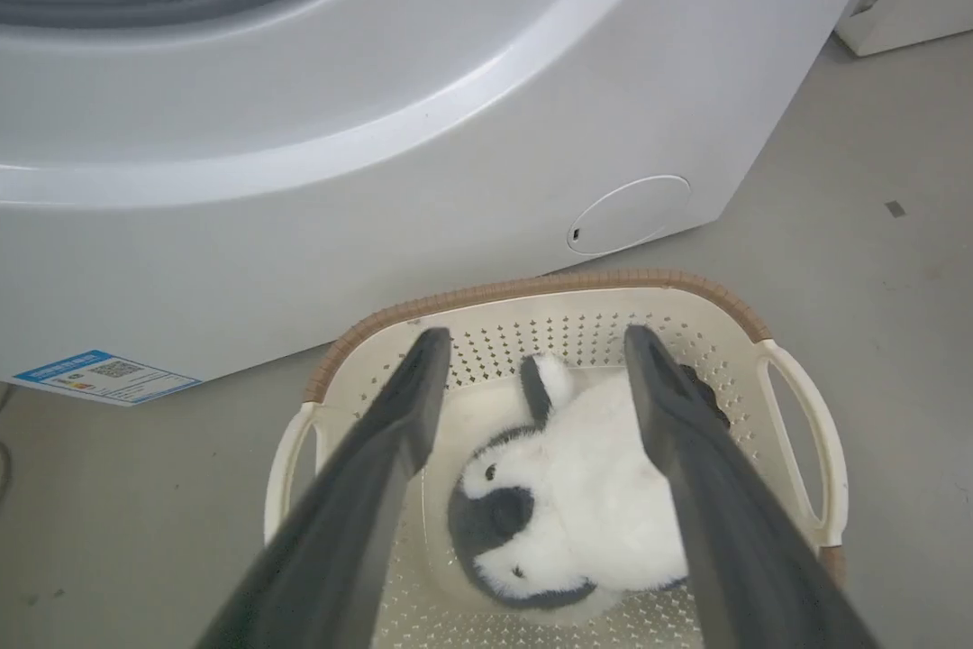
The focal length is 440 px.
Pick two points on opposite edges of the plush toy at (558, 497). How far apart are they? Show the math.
Actual size ≈ 18.6 cm
Opposite edges: (533, 357), (578, 602)
Size in pixels = √((578 − 533)² + (602 − 357)²) = 249 px
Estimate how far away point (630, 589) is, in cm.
28.3
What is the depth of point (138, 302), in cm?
27.7
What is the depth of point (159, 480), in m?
0.41
